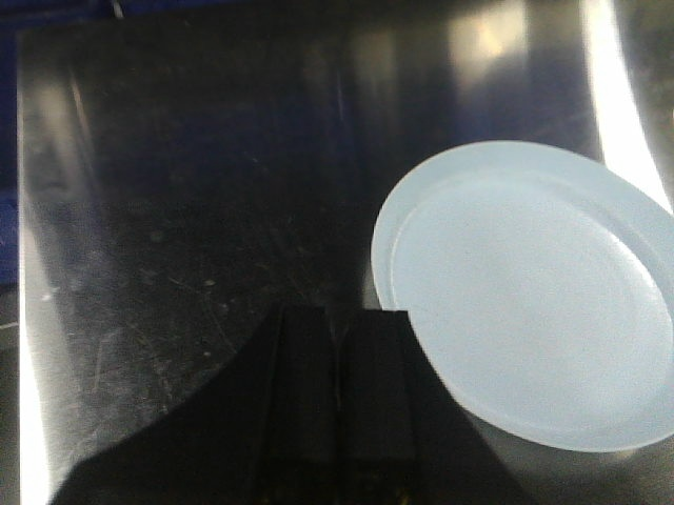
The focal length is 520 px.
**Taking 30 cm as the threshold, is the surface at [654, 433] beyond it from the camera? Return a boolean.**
false

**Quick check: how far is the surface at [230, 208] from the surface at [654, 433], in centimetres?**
24.3 cm or so.

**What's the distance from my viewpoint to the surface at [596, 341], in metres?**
I'd estimate 0.274 m.

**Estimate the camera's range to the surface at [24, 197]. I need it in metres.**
Roughly 0.310 m.

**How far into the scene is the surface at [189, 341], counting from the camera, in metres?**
Maybe 0.264 m.

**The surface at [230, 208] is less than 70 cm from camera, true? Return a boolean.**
true

